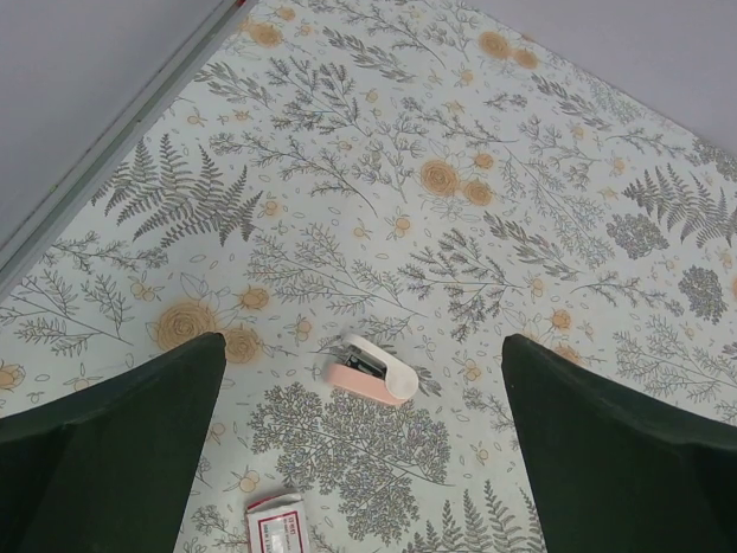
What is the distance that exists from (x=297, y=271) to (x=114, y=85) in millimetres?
232

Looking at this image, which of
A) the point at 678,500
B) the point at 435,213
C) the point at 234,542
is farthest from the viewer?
the point at 435,213

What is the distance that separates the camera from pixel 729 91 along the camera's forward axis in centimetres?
50.6

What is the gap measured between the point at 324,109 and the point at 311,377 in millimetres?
254

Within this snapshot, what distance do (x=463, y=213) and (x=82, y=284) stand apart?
0.325 meters

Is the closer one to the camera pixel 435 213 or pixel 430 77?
pixel 435 213

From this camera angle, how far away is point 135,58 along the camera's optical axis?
0.414 meters

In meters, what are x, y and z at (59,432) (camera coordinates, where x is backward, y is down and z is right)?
(-0.072, 0.025, -0.049)

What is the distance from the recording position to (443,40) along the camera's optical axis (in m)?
0.512

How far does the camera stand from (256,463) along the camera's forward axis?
325 mm

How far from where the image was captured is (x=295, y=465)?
330 mm

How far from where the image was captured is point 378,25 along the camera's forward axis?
0.498 m

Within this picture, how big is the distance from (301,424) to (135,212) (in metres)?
0.213

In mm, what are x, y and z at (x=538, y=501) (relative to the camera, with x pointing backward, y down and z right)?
(-118, 59, 44)

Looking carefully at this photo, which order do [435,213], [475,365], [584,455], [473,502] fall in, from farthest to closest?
[435,213] > [475,365] > [473,502] > [584,455]

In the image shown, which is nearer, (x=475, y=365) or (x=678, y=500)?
(x=678, y=500)

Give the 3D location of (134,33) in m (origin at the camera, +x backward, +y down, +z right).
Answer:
(-0.398, -0.209, -0.202)

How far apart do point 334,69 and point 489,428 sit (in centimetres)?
36.9

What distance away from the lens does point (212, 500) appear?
1.022ft

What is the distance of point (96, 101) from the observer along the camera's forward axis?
39.3 centimetres

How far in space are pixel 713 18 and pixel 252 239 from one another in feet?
1.644

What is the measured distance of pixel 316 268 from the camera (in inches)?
15.23

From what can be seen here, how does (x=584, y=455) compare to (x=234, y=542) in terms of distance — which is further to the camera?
(x=234, y=542)
